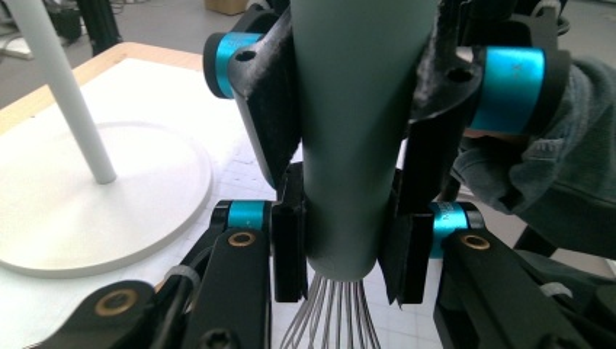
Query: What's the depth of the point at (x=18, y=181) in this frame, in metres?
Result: about 0.303 metres
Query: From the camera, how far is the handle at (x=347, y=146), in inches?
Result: about 2.7 inches
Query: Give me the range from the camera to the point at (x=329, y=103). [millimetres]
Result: about 63 millimetres
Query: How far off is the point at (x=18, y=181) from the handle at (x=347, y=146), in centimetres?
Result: about 37.3 centimetres
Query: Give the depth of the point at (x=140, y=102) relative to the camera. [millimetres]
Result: about 443 millimetres
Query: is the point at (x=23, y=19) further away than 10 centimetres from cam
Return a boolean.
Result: true
